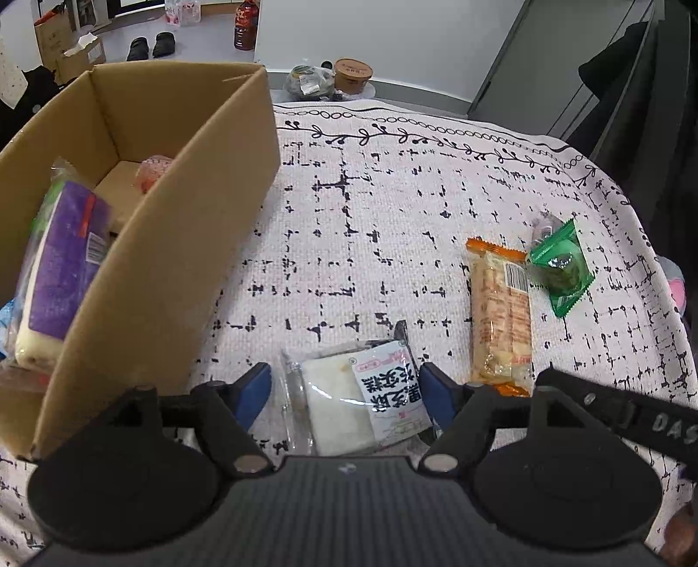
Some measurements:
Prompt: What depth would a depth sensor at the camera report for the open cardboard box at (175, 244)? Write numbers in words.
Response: Eleven centimetres.

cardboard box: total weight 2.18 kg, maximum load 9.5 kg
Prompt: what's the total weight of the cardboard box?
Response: the cardboard box weighs 2.18 kg in total.

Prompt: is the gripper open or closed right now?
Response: it's open, with its two fingers spread apart.

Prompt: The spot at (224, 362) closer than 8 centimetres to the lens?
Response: Nope.

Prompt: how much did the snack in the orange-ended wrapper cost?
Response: can't tell from the photo

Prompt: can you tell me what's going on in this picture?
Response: a black gripper is reaching over a table with a white and black patterned cloth, where a few wrapped snacks lie next to a cardboard box with more packets inside.

